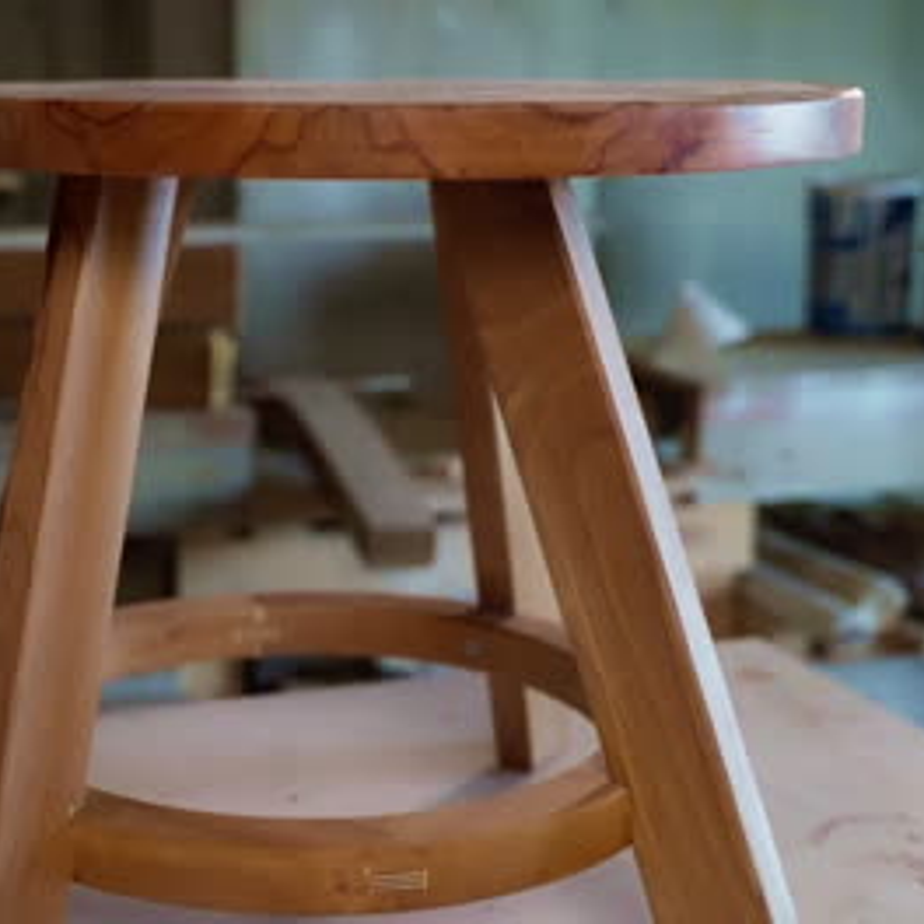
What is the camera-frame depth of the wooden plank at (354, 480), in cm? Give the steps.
Edges: (291, 378), (424, 565)
Physical size parallel to the image plane ≈ 24.3 cm
Size in the image = √((424 − 291)² + (565 − 378)²) = 229 px
Focal length ≈ 1870 px
Distance = focal length × physical size / size in the image = 1870 × 24.3 / 229 = 198.4 cm
